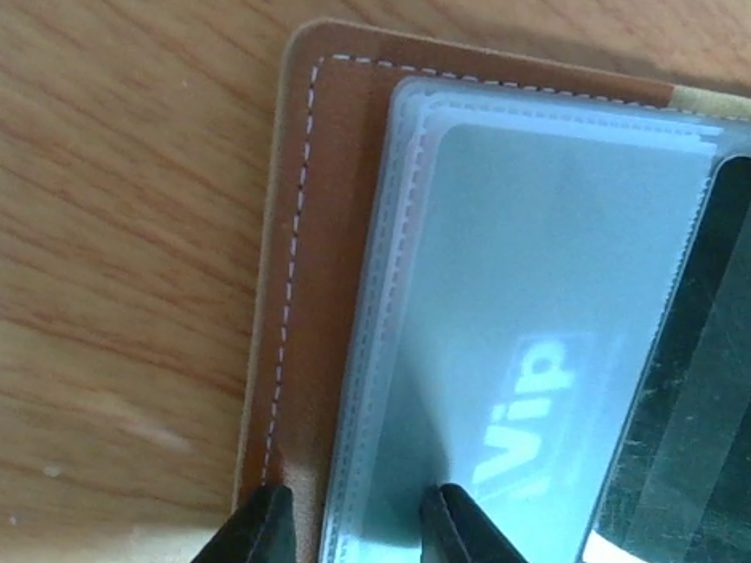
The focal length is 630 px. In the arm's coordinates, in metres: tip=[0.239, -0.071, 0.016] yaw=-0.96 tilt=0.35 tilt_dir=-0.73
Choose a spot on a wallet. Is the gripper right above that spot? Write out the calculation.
Wallet: pixel (344, 69)
Spot straight below the gripper: (356, 523)
Gap right in the picture: about 0.001 m
Gap up in the picture: about 0.065 m
Picture right, in the arm's axes = (cos(yaw), sin(yaw)) = (cos(-0.96), sin(-0.96)) = (0.574, -0.819)
Picture up, in the arm's axes = (-sin(yaw), cos(yaw)) = (0.819, 0.574)
Move = gap right * picture right + gap up * picture up = 0.001 * (0.574, -0.819) + 0.065 * (0.819, 0.574) = (0.054, 0.036) m
Goal = tip + move = (0.239, -0.071) + (0.054, 0.036) = (0.293, -0.035) m
Length of the move = sqrt(0.054^2 + 0.036^2) = 0.065 m
Lined up (within 0.02 m)? 0.065 >= 0.02, so no
